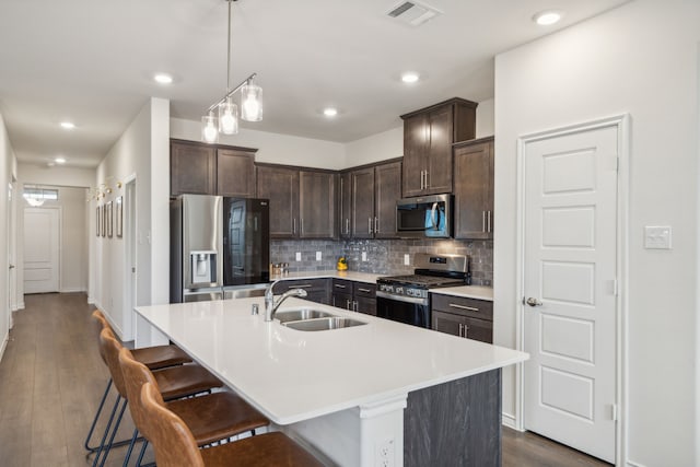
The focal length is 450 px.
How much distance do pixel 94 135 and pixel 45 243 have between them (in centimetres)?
618

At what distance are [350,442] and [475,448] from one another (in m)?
0.59

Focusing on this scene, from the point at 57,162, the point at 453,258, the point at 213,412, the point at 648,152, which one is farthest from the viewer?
the point at 57,162

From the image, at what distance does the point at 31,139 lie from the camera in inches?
240

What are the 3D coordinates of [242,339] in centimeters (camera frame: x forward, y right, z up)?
(210, -50, -49)

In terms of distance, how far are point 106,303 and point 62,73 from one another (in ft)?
15.4

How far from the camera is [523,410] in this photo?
9.86 feet

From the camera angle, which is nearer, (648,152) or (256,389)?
(256,389)

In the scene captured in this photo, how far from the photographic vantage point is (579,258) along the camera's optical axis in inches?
106

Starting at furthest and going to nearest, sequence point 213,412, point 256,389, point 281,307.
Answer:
point 281,307
point 213,412
point 256,389

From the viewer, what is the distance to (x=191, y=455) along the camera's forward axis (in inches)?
45.4

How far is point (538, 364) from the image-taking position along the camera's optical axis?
9.53 ft

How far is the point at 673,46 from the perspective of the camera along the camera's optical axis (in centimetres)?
230

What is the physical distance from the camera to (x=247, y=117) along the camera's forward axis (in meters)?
2.43

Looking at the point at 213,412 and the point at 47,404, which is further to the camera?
the point at 47,404

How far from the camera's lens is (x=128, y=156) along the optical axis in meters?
5.34

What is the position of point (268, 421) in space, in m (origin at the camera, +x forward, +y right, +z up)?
(1.87, -0.34, -0.78)

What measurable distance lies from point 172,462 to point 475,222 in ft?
10.3

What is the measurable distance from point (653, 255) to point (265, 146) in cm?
427

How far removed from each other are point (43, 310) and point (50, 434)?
6.12 m

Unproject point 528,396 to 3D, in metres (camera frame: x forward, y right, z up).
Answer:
(2.97, 1.17, -1.06)

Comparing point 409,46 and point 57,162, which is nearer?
point 409,46

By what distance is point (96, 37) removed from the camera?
2.90 meters
